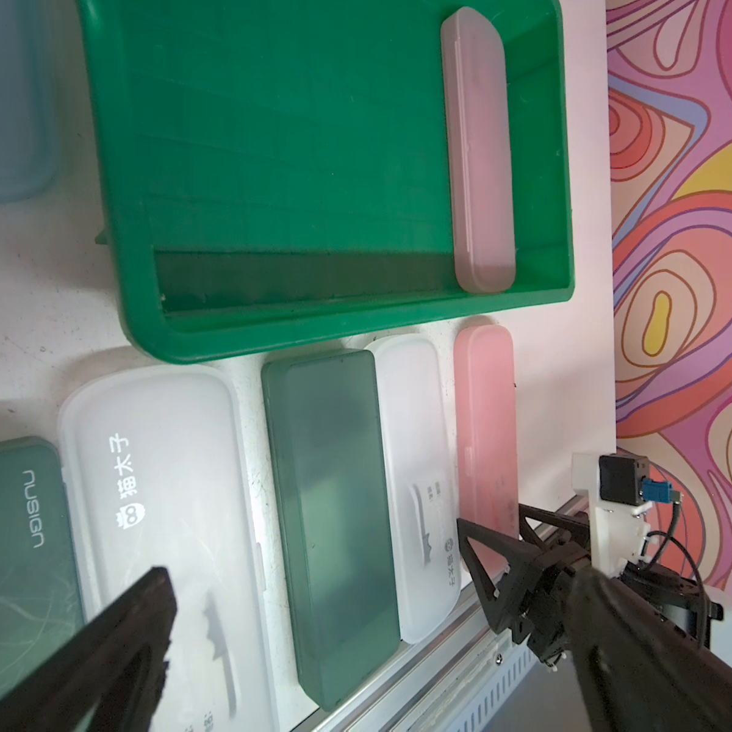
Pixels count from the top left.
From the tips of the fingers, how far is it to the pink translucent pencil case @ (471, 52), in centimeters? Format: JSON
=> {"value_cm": 38.3}
